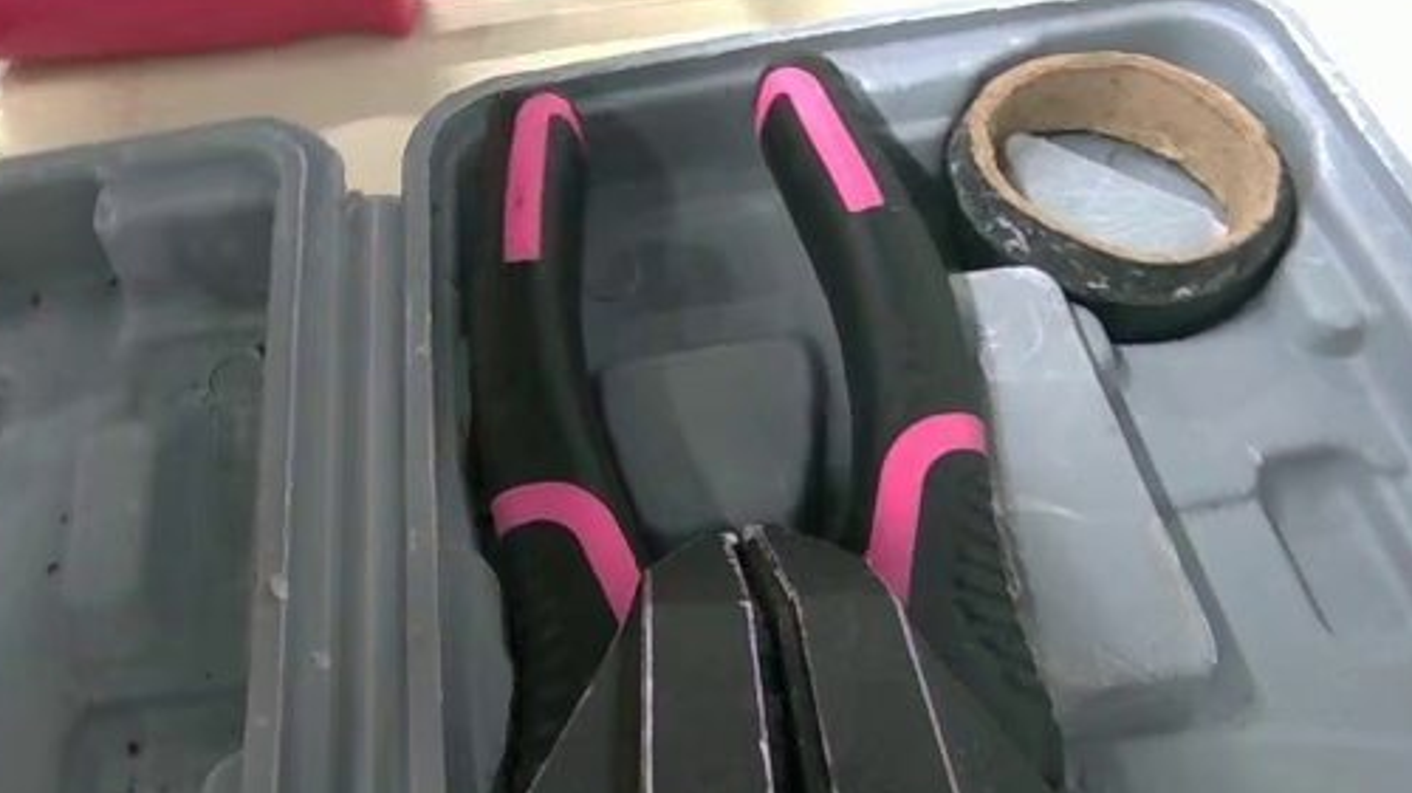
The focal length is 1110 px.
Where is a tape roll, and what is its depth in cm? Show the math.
Position in the image: (1116, 294)
Edges: (984, 88), (1265, 277)
Apparent size = sqrt((1265 - 984)**2 + (277 - 88)**2) = 339 px
Actual size ~ 4.2 cm
Distance from the camera = focal length * actual size / apparent size = 1110 * 4.2 / 339 = 13.8 cm
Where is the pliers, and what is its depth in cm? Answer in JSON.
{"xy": [879, 323], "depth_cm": 11.9}
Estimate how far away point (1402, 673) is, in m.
0.104
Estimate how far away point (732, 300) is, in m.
0.138
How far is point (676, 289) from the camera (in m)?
0.140
